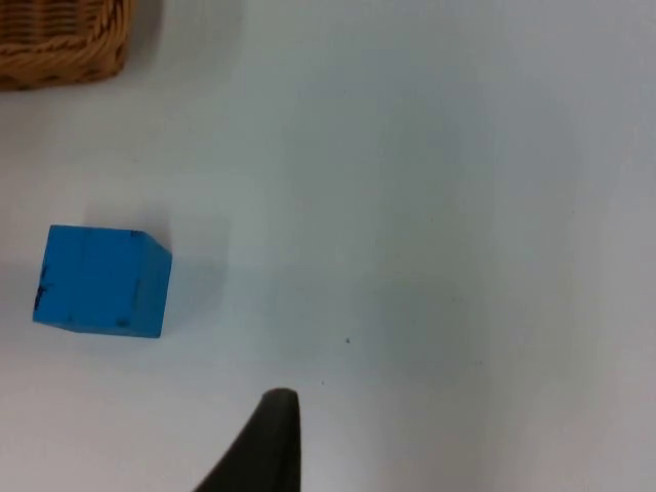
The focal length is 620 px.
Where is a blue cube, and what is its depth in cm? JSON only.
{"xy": [100, 282], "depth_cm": 30.8}
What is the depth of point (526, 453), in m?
0.327
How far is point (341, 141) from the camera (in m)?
0.373
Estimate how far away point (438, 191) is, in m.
0.363
